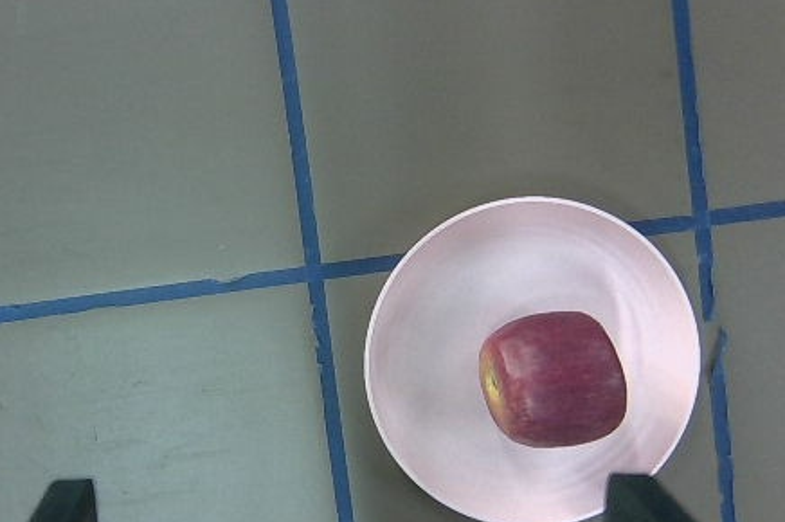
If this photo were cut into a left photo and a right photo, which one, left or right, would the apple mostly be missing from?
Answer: Left.
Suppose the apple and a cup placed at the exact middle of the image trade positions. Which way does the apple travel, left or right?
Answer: Left.
